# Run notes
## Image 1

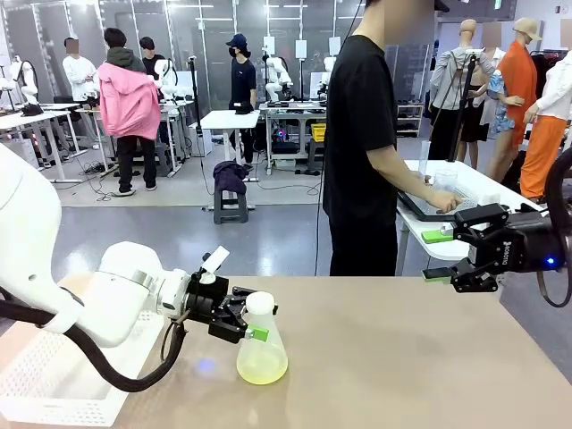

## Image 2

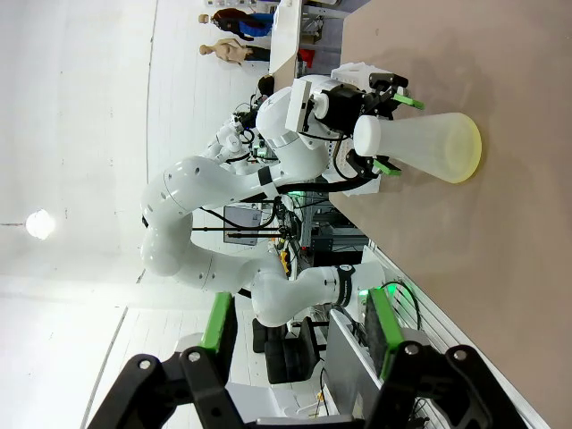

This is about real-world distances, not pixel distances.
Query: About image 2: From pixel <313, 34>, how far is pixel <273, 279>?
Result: about 344.9cm
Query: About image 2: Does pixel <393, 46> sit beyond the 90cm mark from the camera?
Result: nope
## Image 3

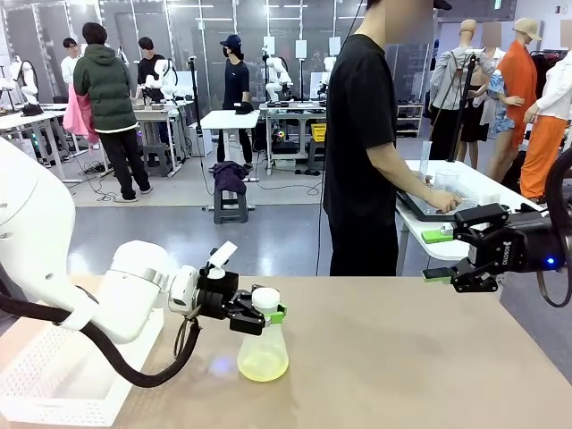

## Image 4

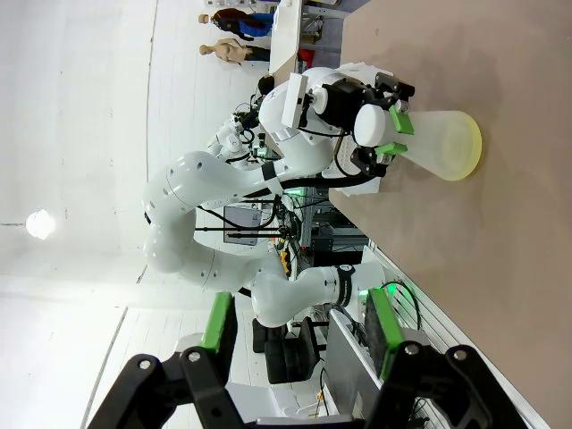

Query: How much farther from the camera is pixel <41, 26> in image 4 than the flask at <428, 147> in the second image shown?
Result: 255.4cm
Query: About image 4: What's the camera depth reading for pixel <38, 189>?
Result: about 371.1cm
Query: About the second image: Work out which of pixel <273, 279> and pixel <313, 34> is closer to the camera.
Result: pixel <273, 279>
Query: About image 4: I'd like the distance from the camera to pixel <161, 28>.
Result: about 349.6cm
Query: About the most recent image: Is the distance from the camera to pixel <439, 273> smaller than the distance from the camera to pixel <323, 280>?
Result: yep
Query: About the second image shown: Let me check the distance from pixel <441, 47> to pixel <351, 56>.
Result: about 42.0cm
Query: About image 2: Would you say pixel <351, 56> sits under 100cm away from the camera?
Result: yep
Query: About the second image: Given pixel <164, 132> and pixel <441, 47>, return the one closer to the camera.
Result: pixel <441, 47>
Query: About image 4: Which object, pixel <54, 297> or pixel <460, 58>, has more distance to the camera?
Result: pixel <54, 297>
